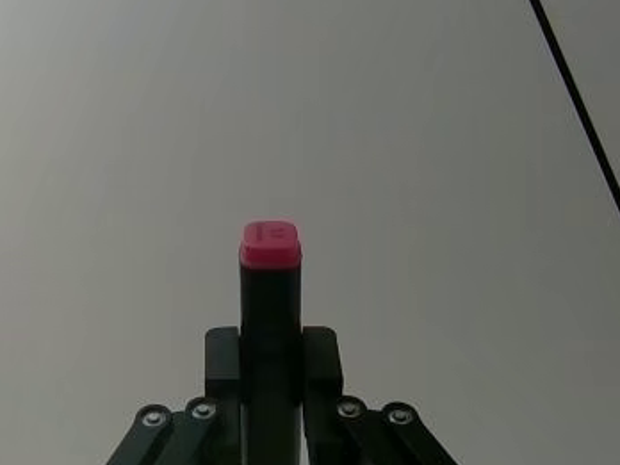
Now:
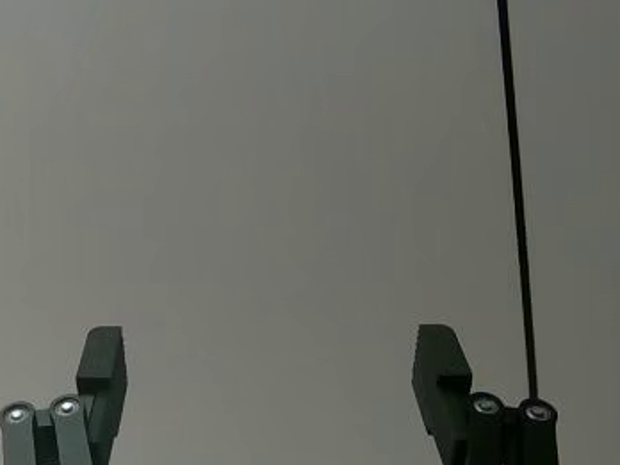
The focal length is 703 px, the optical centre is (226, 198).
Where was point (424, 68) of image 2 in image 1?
[505, 135]
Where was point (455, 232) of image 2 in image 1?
[580, 276]
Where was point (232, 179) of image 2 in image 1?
[359, 270]
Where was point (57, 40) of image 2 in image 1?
[182, 185]
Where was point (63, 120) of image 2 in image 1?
[203, 251]
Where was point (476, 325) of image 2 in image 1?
out of view
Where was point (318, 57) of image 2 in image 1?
[406, 149]
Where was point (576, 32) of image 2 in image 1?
out of view
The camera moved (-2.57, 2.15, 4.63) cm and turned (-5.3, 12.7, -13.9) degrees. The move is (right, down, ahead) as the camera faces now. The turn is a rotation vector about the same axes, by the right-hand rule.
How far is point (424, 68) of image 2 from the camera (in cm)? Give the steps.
In image 1: (505, 135)
Lens distortion: small
With the camera's turn undone = (505, 135) rotated by (5.3, -12.7, 13.9) degrees = (354, 122)
Parallax in x = 354 - 424 = -70 px
Pixels from centre = 354 - 226 = 128 px
Depth = (focal length × move right - pixels from centre × move ahead) / parallax = (703 × (-2.57) - 128 × 4.63) / (-70) = (-1806.71 - 592.64) / (-70) = -2399.35 / (-70) = 34.3 cm
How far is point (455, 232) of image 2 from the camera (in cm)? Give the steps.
In image 1: (580, 276)
Lens distortion: small
With the camera's turn undone = (580, 276) rotated by (5.3, -12.7, 13.9) degrees = (382, 265)
Parallax in x = 382 - 455 = -73 px
Pixels from centre = 382 - 226 = 156 px
Depth = (focal length × move right - pixels from centre × move ahead) / parallax = (703 × (-2.57) - 156 × 4.63) / (-73) = (-1806.71 - 722.28) / (-73) = -2528.99 / (-73) = 34.6 cm
